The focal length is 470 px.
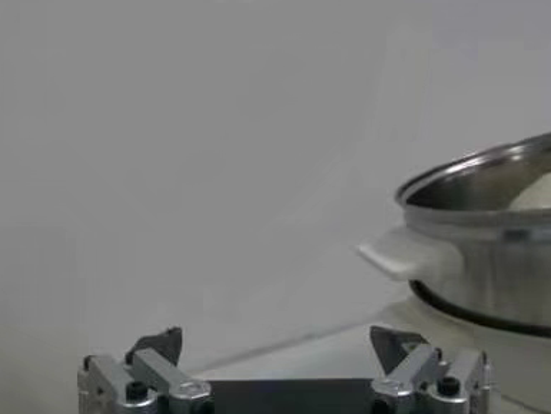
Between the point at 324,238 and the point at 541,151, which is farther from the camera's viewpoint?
the point at 324,238

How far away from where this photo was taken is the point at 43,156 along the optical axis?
0.60 m

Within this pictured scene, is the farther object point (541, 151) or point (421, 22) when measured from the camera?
point (421, 22)

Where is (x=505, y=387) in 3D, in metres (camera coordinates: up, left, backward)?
(-0.114, -0.146, -0.301)

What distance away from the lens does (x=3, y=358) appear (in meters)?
0.63

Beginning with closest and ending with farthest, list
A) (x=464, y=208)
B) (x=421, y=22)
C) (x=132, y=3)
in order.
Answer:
(x=464, y=208) < (x=132, y=3) < (x=421, y=22)

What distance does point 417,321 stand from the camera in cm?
34.3

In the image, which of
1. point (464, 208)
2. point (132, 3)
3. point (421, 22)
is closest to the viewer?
point (464, 208)

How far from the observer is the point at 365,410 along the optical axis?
15.6cm

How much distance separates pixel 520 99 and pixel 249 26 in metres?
0.38

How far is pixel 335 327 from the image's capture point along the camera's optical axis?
681 mm

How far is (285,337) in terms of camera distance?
2.211 feet

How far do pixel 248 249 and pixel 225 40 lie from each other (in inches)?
10.78

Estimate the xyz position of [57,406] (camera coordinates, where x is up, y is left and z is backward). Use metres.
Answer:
(-0.287, 0.315, -0.650)

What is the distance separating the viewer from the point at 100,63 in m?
0.59

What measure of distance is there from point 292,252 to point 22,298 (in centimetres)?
37.6

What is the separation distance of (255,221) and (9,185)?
0.33m

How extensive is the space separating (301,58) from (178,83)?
162 mm

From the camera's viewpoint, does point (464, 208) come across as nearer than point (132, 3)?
Yes

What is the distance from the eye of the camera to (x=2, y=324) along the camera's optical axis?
62.2 cm

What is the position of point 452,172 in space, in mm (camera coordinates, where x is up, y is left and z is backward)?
(32, -167, -459)

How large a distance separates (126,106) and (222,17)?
165 millimetres

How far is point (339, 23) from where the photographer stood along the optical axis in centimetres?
62.0
